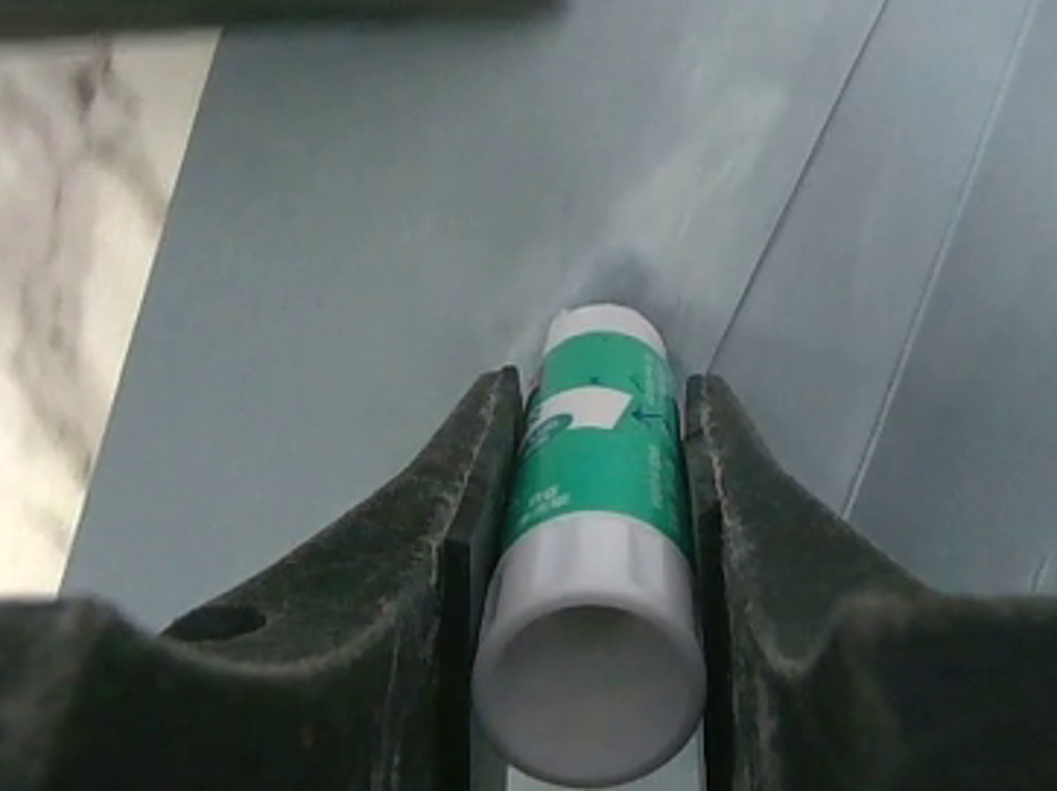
depth at the glue stick at 591,664 (metres) = 0.099
required jaw opening for the glue stick at 591,664 (metres) = 0.017
